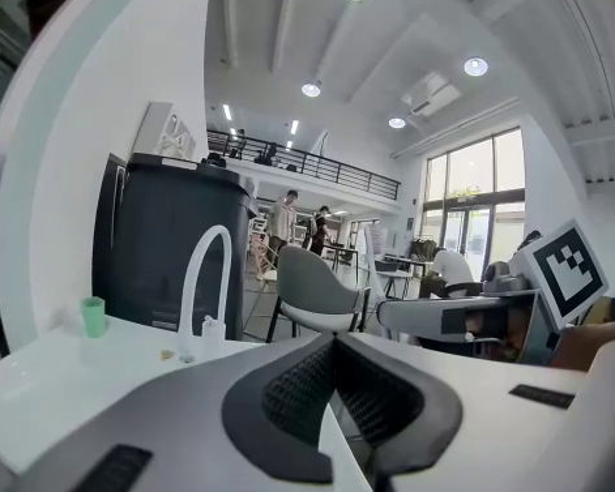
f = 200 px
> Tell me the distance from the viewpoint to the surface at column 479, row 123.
334.5 cm.
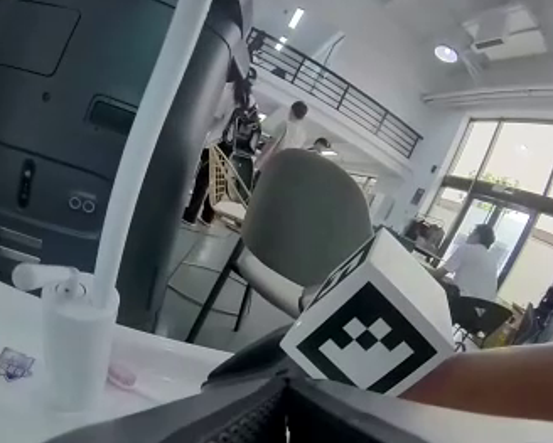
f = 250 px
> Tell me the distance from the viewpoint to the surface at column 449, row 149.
511.5 cm.
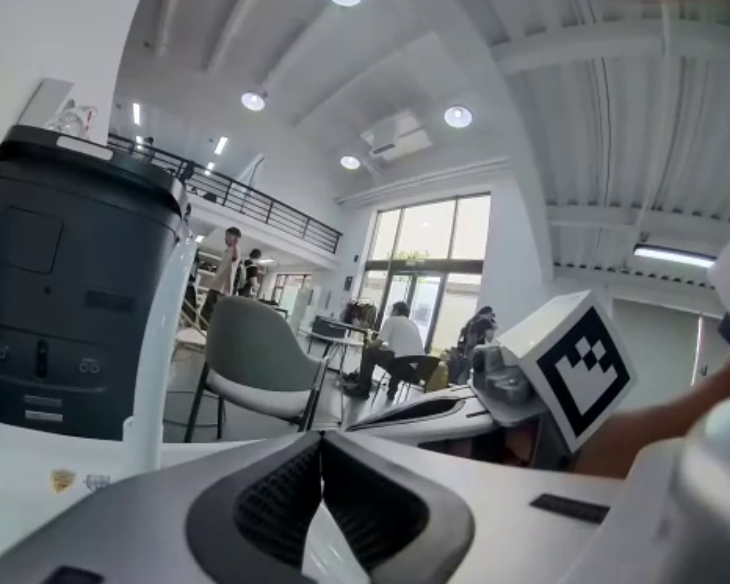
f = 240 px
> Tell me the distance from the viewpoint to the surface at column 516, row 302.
392.1 cm.
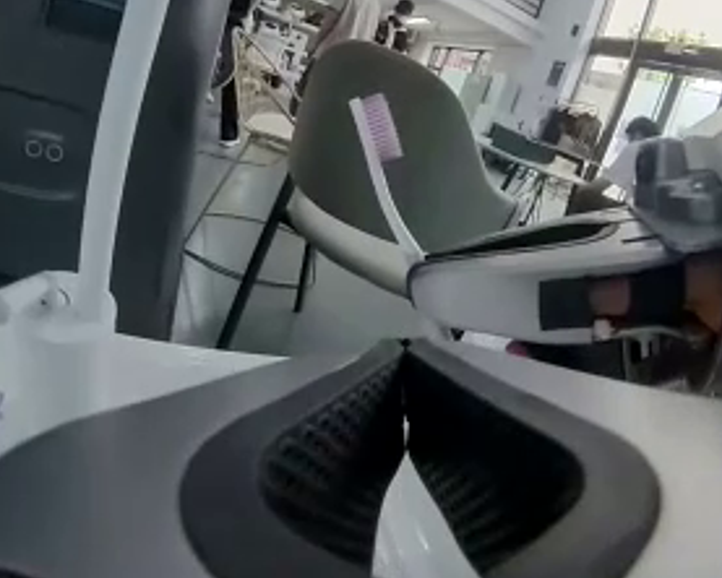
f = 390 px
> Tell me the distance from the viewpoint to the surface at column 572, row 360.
15.6 cm.
